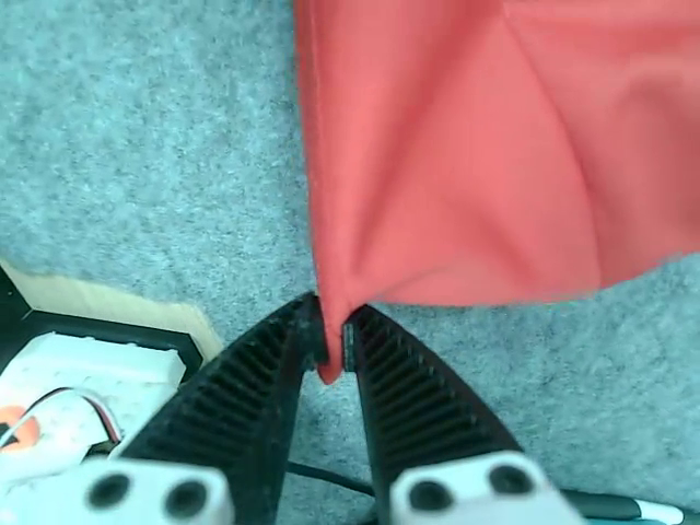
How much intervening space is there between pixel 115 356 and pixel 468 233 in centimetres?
13.4

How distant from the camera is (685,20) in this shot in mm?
143

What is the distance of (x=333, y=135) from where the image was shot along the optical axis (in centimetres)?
14.6

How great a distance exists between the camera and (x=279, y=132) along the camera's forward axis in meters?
0.16

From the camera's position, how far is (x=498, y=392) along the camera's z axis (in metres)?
0.20

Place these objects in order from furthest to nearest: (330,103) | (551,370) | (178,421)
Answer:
(551,370), (330,103), (178,421)

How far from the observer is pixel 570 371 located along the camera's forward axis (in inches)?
7.87

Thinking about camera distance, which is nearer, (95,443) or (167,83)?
(167,83)

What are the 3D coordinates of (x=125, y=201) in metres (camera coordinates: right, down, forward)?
(-0.074, -0.018, 0.168)

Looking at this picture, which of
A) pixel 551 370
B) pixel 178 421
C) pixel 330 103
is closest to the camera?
pixel 178 421

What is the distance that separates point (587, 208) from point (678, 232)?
3.2cm

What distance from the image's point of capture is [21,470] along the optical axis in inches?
7.23

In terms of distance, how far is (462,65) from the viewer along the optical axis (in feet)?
0.49

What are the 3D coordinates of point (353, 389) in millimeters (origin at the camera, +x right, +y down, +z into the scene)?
(4, 55, 201)

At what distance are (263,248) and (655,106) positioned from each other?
0.436ft

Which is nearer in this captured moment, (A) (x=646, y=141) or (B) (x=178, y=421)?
(B) (x=178, y=421)

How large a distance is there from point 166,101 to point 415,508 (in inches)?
5.33

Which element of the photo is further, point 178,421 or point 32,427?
point 32,427

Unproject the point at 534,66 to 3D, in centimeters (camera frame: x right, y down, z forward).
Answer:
(5.8, -5.7, 15.1)

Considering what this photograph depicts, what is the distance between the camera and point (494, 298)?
17.7 centimetres

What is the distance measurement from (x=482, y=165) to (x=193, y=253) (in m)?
0.10

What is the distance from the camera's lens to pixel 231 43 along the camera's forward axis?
0.487 ft

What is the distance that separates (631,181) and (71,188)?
18.3cm
